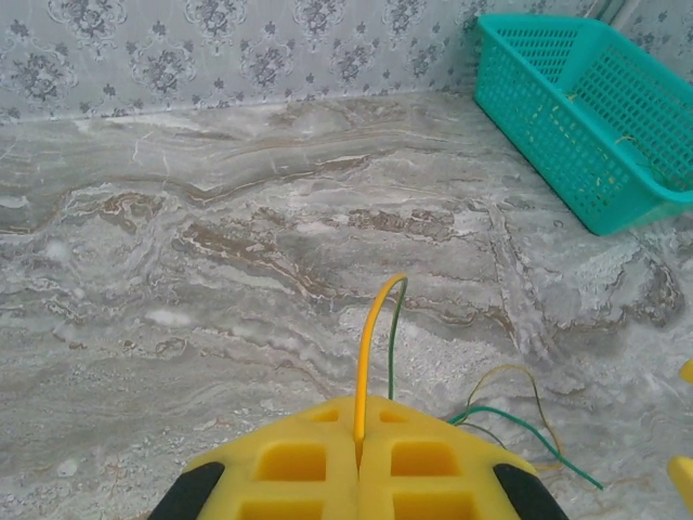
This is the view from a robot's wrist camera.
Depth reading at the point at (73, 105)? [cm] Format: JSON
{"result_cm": 44.3}

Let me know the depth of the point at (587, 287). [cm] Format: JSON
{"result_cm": 45.0}

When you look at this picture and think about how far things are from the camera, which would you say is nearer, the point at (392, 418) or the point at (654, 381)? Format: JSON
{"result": "point at (392, 418)"}

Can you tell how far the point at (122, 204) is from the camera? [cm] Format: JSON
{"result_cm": 38.3}

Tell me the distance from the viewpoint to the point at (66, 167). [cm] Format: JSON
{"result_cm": 39.3}

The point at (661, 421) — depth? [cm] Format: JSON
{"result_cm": 37.1}

